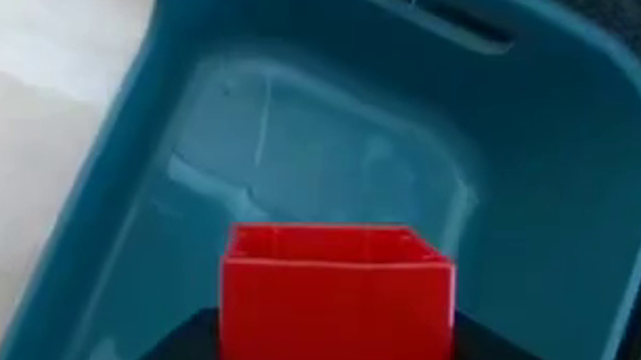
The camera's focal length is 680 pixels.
For my depth test, please say which of the small red block @ (338,358) and the teal bin @ (593,151) is the farther object.
Answer:
The teal bin
Judging by depth only, is the spot at pixel (55,114) nearer to the viewer than the spot at pixel (68,239)?
Answer:
No
Camera-to-spot at pixel (70,350) range?
Answer:
21.0 centimeters
Not the pixel distance, the real one: how far is the teal bin @ (593,151) from the small red block @ (338,358)?
Answer:
14.0 centimeters
Please determine how far apart the spot at pixel (55,114) and the spot at pixel (68,239) are.
Answer:
6.2 centimeters
Can you tell me whether the spot at pixel (120,13) or the spot at pixel (516,47) is closer to the camera?
Answer:
The spot at pixel (516,47)
Compute the depth of the spot at pixel (627,335) in camera coordinates.
Answer:
24.9 centimeters
